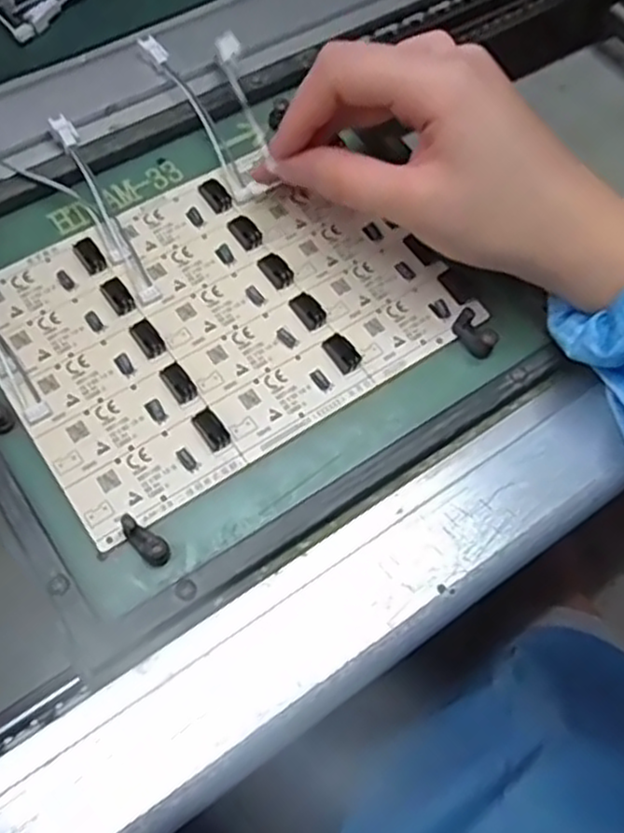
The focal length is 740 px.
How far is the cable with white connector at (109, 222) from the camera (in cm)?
32.1
